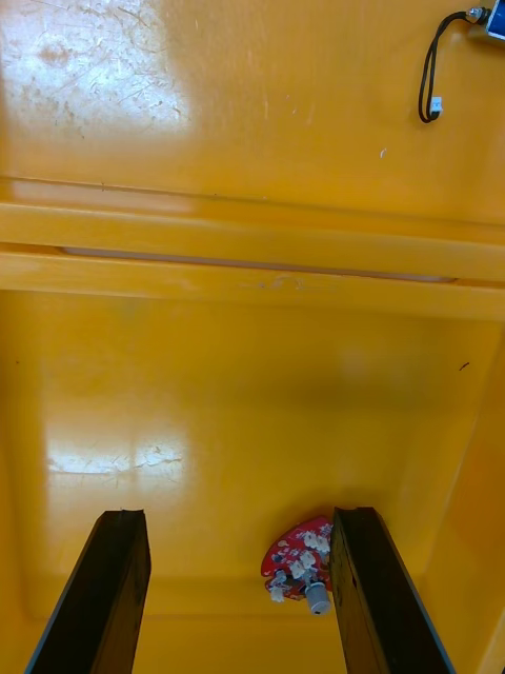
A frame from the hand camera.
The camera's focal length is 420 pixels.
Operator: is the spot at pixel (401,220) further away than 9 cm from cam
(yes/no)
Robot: Yes.
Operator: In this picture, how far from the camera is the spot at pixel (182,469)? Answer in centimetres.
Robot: It's roughly 26.7 cm from the lens.
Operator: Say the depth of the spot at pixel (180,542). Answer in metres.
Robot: I'd estimate 0.289 m.
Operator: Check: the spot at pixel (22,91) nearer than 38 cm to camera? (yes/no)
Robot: Yes.
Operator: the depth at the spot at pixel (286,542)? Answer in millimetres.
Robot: About 287 mm from the camera.
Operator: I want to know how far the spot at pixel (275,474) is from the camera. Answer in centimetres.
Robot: Roughly 27.4 cm.
